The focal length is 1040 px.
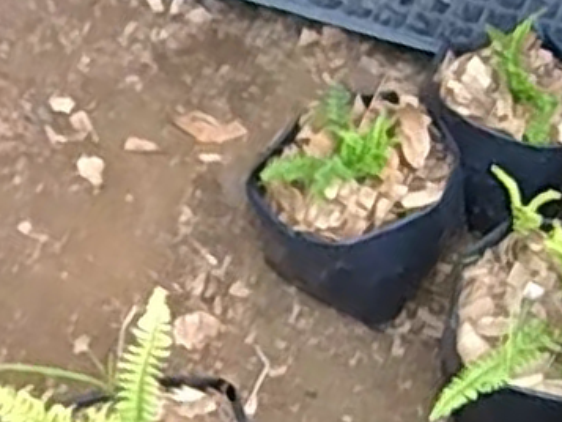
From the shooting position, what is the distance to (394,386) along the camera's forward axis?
0.830 meters

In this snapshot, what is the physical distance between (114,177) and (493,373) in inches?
17.34

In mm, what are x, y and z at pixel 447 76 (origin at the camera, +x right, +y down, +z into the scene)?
(142, -114, 879)

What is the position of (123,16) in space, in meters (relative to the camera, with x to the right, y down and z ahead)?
(-0.168, -0.208, 1.132)

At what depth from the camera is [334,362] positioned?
0.850m

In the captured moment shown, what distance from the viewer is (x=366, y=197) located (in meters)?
0.818

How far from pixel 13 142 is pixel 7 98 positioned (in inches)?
2.64

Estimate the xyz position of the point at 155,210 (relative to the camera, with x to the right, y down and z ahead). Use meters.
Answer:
(-0.114, -0.001, 0.954)

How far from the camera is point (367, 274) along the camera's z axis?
0.808 m

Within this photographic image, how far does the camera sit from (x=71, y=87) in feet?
3.475

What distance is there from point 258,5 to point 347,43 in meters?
0.107

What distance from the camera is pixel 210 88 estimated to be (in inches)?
41.79

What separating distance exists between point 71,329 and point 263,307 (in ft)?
0.522

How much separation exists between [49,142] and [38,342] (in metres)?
0.229

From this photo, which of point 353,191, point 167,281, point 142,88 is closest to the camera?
point 353,191

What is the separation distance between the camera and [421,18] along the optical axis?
1065mm

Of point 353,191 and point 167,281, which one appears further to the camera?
point 167,281

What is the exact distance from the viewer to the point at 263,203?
83.6 centimetres

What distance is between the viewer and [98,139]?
1.008m

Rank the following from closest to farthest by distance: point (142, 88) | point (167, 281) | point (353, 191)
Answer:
point (353, 191) → point (167, 281) → point (142, 88)

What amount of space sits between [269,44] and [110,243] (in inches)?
11.70

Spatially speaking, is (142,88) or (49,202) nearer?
(49,202)
